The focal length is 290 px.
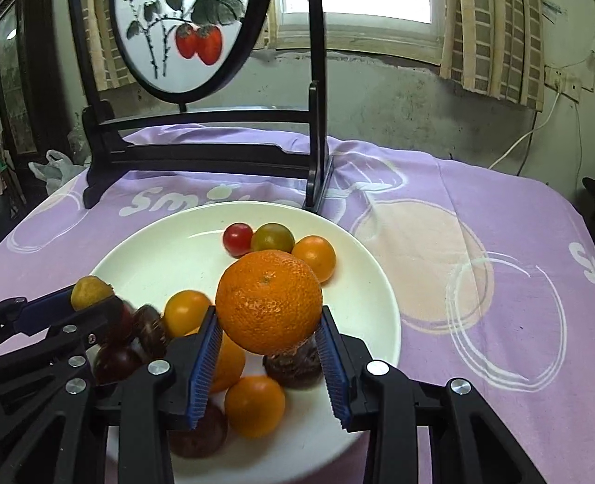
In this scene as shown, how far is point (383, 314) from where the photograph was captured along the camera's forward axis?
194 millimetres

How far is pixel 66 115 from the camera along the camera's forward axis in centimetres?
101.7

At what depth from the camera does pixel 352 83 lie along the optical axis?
79.2cm

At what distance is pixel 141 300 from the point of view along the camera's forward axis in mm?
224

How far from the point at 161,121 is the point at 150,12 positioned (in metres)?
0.154

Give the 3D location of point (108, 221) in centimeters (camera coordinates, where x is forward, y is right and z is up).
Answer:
(31.4, -24.5, 2.8)

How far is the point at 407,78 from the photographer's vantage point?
733mm

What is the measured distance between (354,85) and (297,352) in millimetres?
861

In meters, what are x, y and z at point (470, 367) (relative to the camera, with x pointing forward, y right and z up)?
(0.177, 0.137, -0.095)

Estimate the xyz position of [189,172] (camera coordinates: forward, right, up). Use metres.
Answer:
(0.363, -0.146, 0.096)

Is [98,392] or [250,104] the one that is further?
[250,104]

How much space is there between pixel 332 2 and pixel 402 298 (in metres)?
0.914

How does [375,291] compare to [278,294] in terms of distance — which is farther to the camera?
[375,291]

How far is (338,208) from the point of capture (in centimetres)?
32.6

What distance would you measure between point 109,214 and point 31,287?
14.9 cm

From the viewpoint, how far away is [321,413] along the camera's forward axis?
6.14 inches

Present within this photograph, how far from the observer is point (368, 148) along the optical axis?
16.68 inches

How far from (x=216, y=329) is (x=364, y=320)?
133 millimetres

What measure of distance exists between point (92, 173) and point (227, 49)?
296mm

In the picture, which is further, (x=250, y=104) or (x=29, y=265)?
(x=250, y=104)

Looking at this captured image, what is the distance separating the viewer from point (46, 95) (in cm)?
83.7

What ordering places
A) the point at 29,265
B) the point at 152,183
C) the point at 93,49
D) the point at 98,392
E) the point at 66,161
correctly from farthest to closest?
the point at 66,161 > the point at 93,49 > the point at 152,183 > the point at 29,265 > the point at 98,392

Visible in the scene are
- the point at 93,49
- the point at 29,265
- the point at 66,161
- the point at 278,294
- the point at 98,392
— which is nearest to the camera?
the point at 98,392
